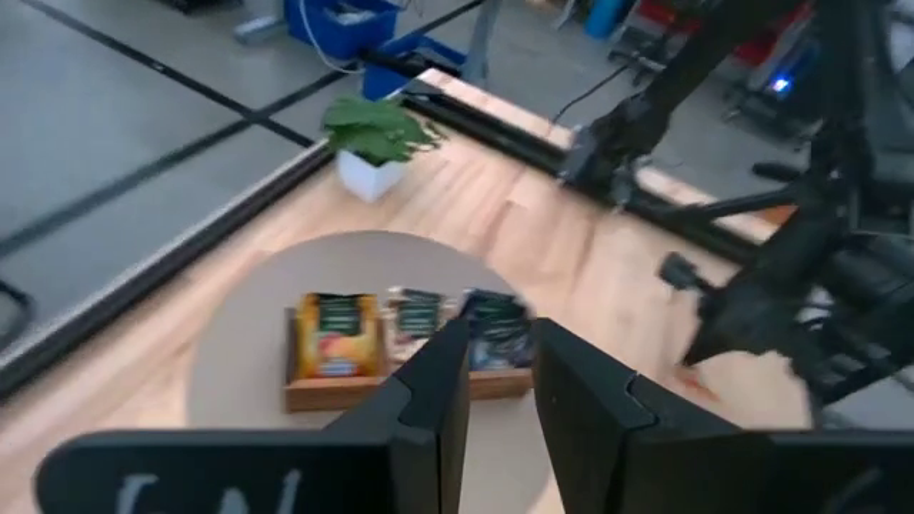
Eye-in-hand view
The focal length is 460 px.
how much do i slide the jaws over and up or down so they're lined up on the wooden tray @ (312, 393)
Use a full sentence.
The horizontal and vertical correction to target the wooden tray @ (312, 393) is 139 millimeters left and 187 millimeters down.
What is the remaining forward travel for the fingers to reach the wooden tray @ (312, 393)? Use a full sentence.
Depth-wise, along the approach, the wooden tray @ (312, 393) lies in front of the fingers by 238 millimeters.
